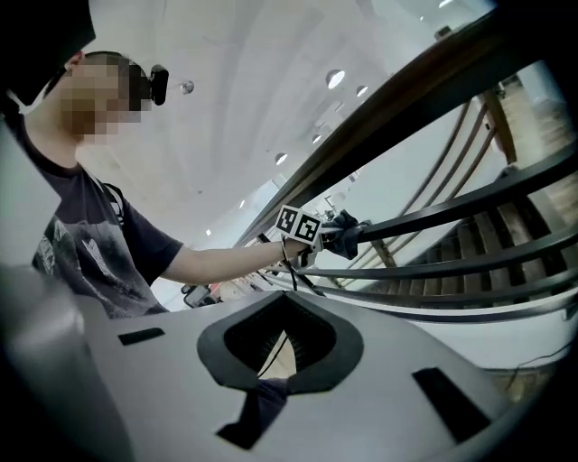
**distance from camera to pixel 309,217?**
It's about 12.0 in away.

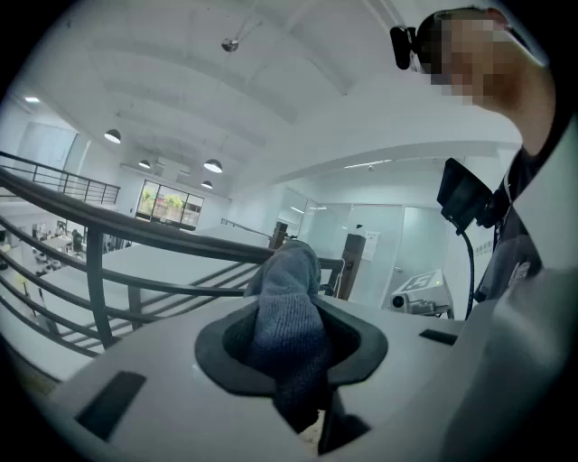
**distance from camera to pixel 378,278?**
It's about 99.0 in away.

